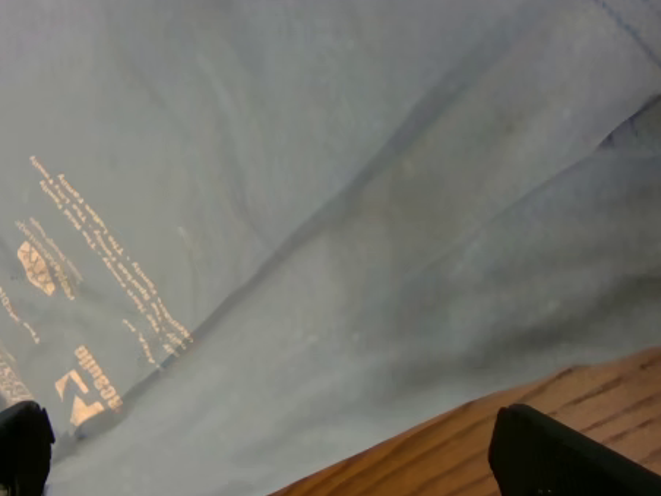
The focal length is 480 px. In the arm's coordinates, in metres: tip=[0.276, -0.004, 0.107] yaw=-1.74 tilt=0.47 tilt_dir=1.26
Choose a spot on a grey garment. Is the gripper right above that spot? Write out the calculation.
Grey garment: pixel (325, 167)
Spot straight below the gripper: (400, 249)
Error right in the image ≈ -0.034 m
Error up in the image ≈ 0.030 m
Image right, in the arm's axes = (cos(yaw), sin(yaw)) = (cos(-1.74), sin(-1.74)) = (-0.168, -0.986)
Image up, in the arm's axes = (-sin(yaw), cos(yaw)) = (0.986, -0.168)
Move = error right × image right + error up × image up = -0.034 × (-0.168, -0.986) + 0.030 × (0.986, -0.168) = (0.035, 0.028) m
Goal = tip + move = (0.276, -0.004) + (0.035, 0.028) = (0.311, 0.024) m
Length of the move = √(0.035² + 0.028²) = 0.045 m
Lined up (within 0.02 m)? 0.045 ≥ 0.02, so no
